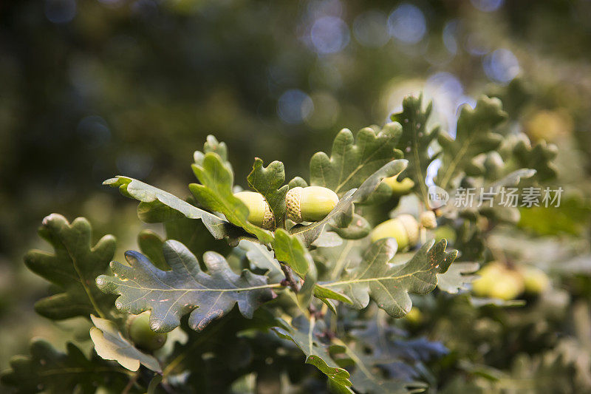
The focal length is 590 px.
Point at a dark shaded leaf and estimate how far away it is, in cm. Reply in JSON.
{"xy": [184, 287], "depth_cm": 27.7}
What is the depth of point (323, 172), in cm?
30.5
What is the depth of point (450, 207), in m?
0.365
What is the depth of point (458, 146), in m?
0.360
